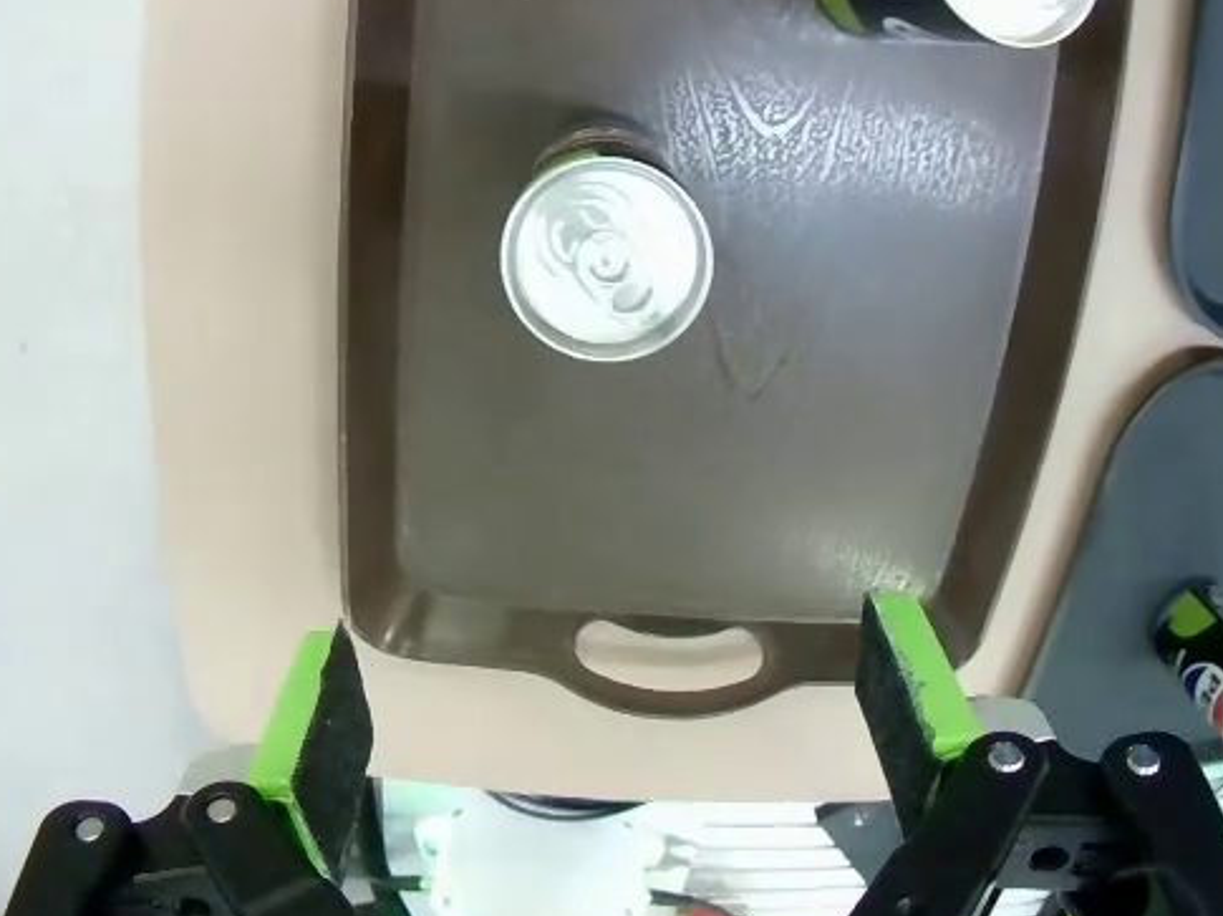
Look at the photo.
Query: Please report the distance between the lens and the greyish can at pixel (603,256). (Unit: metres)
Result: about 0.225 metres
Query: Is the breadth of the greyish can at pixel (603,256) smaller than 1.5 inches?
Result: nope
